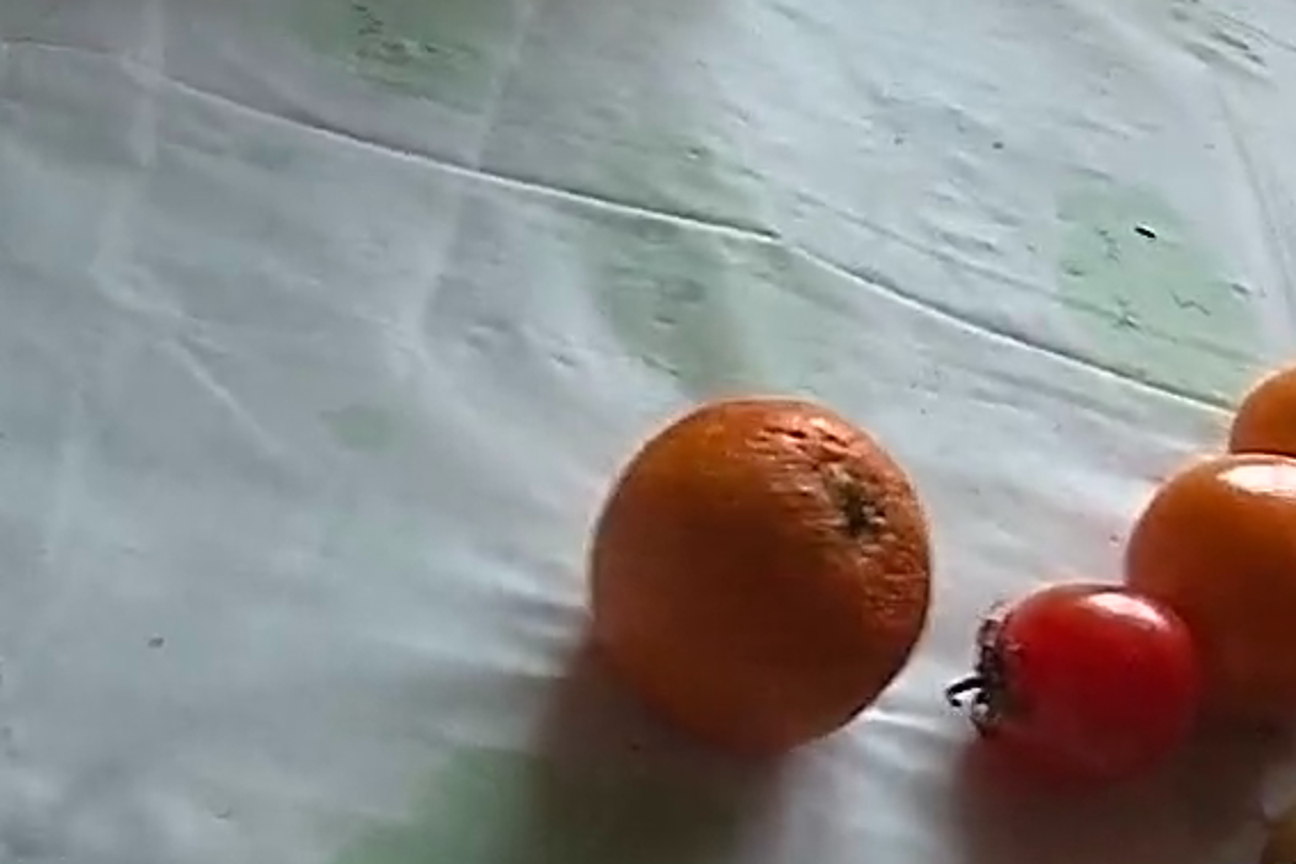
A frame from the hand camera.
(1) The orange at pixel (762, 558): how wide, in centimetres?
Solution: 3.7 centimeters
